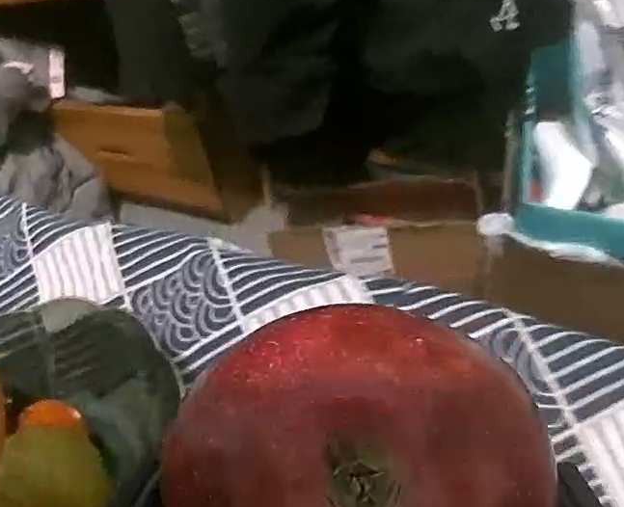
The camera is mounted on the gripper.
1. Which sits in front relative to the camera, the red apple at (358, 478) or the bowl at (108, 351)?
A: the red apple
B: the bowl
A
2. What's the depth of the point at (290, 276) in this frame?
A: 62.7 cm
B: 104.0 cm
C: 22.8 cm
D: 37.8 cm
D
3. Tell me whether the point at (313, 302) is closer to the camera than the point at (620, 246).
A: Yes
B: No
A
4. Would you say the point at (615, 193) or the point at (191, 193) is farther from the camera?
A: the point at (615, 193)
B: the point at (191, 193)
B
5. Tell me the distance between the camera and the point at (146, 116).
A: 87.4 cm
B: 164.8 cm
A
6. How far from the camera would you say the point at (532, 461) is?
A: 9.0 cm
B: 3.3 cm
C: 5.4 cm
A
